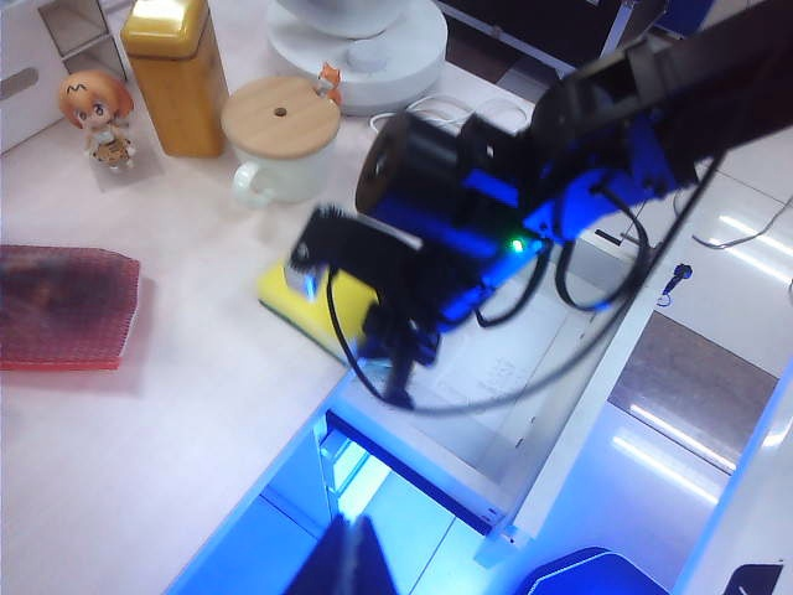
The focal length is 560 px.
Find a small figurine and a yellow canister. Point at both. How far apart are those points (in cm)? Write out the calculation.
Small figurine: at (94, 102), depth ~ 49.4 cm
Yellow canister: at (166, 34), depth ~ 47.2 cm
Gap in the image plane ~ 8.7 cm
Depth gap = 49.4 - 47.2 = 2.2 cm
Total distance = sqrt(gap in the image plane**2 + depth gap**2) = sqrt(8.7**2 + 2.2**2) = 9.0 cm
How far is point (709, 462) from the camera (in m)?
1.239
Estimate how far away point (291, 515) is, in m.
1.122
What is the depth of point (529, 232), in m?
0.313
